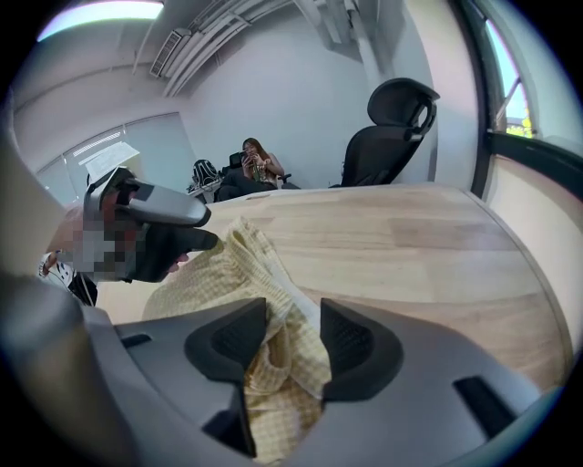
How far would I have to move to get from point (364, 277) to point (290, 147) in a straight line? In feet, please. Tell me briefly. Best guess: 6 ft.
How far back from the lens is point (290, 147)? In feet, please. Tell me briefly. 5 ft.
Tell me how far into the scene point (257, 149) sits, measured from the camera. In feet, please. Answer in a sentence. The depth is 4 ft.
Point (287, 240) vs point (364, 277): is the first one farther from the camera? Yes
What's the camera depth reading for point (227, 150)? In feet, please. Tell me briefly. Somewhere near 6 ft.
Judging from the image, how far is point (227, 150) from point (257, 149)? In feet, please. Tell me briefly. Approximately 3 ft.
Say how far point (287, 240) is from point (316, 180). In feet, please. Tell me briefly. Roughly 5 ft.
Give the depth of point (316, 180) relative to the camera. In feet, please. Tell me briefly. Depth: 6 ft.
